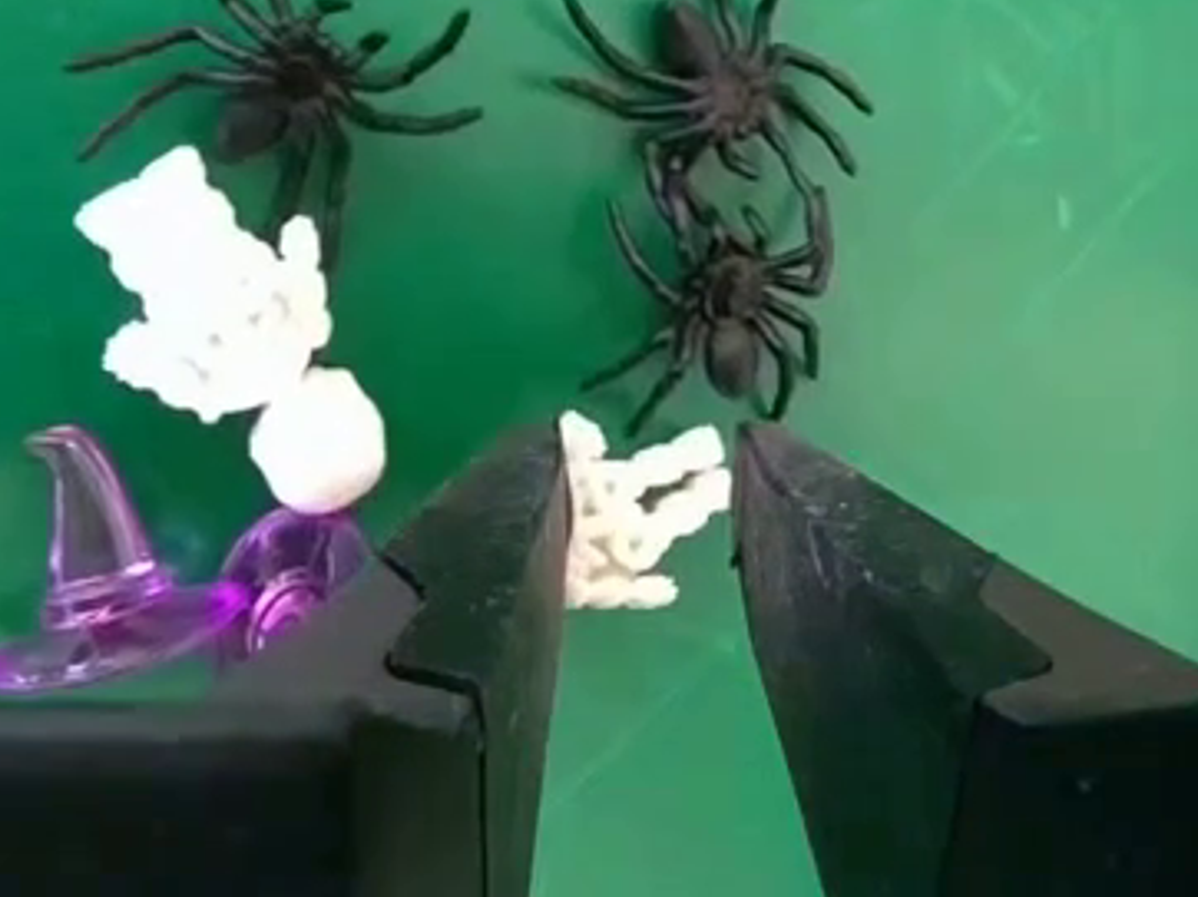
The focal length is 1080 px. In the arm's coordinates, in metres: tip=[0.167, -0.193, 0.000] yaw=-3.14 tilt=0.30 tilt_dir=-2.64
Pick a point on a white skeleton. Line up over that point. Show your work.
White skeleton: at (637, 508)
Where the gripper would land: (654, 463)
Offset right in the image ≈ -0.002 m
Offset up in the image ≈ -0.004 m
Image right, in the arm's axes = (cos(yaw), sin(yaw)) = (cos(-3.14), sin(-3.14)) = (-1.000, -0.002)
Image up, in the arm's axes = (-sin(yaw), cos(yaw)) = (0.002, -1.000)
Move = offset right × image right + offset up × image up = -0.002 × (-1.000, -0.002) + (-0.004) × (0.002, -1.000) = (0.002, 0.004) m
New position = tip + move = (0.167, -0.193) + (0.002, 0.004) = (0.169, -0.189) m
Distance to move = √(0.002² + 0.004²) = 0.004 m
Lined up already (within 0.02 m)? 0.004 < 0.02, so yes
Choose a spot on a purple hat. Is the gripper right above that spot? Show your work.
Purple hat: at (87, 577)
Where the gripper would land: (654, 463)
Offset right in the image ≈ -0.057 m
Offset up in the image ≈ -0.007 m
Image right, in the arm's axes = (cos(yaw), sin(yaw)) = (cos(-3.14), sin(-3.14)) = (-1.000, -0.002)
Image up, in the arm's axes = (-sin(yaw), cos(yaw)) = (0.002, -1.000)
Move = offset right × image right + offset up × image up = -0.057 × (-1.000, -0.002) + (-0.007) × (0.002, -1.000) = (0.057, 0.007) m
New position = tip + move = (0.167, -0.193) + (0.057, 0.007) = (0.224, -0.186) m
Distance to move = √(0.057² + 0.007²) = 0.057 m
Lined up (within 0.02 m)? 0.057 ≥ 0.02, so no
